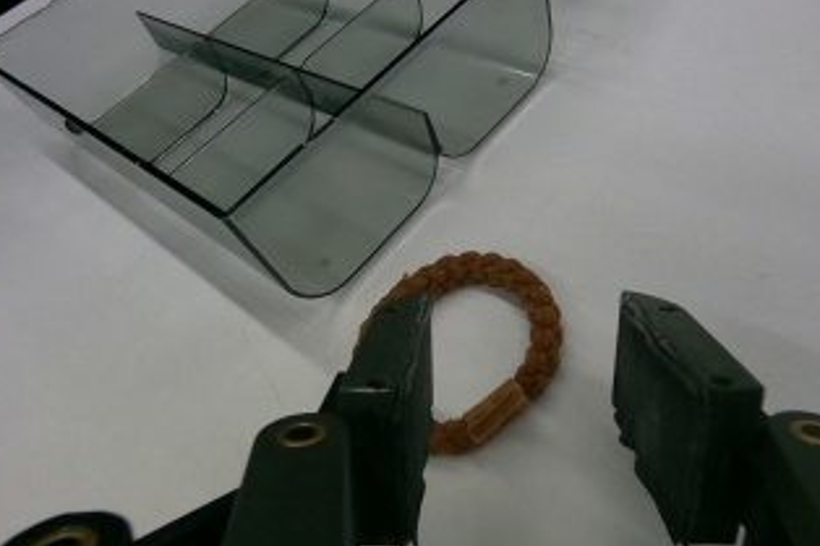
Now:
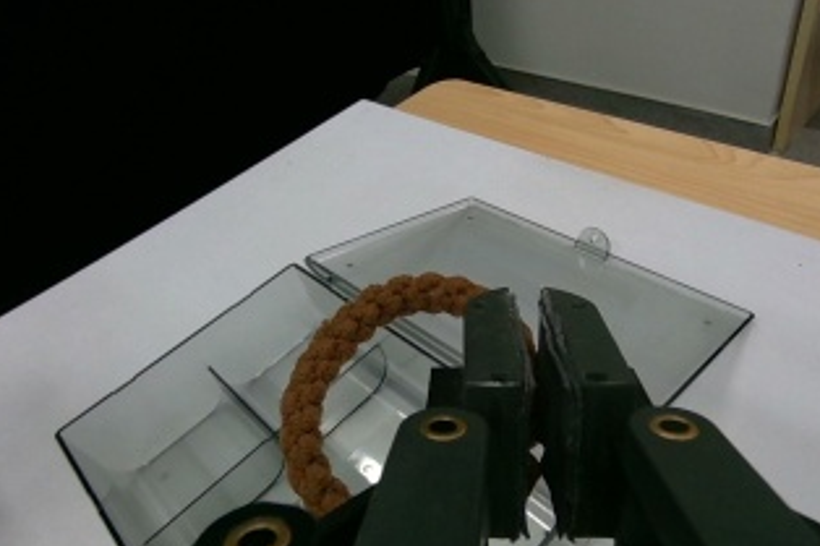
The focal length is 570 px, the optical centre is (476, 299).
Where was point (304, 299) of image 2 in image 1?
out of view
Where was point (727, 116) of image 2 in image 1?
out of view
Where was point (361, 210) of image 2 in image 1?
out of view
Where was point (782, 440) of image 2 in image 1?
out of view
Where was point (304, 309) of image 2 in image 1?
out of view
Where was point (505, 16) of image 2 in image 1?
out of view
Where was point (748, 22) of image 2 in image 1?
out of view
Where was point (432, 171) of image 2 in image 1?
out of view
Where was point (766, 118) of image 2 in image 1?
out of view
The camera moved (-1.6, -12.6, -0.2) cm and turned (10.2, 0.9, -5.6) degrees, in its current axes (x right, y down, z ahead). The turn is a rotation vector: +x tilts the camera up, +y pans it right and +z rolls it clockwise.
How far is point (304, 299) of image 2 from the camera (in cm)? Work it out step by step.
Match in image 1: out of view, so can't triangulate
Depth by eye ~ 28.9 cm
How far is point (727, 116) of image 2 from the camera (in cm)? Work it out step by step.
Match in image 1: out of view, so can't triangulate
Depth by eye ~ 137.4 cm
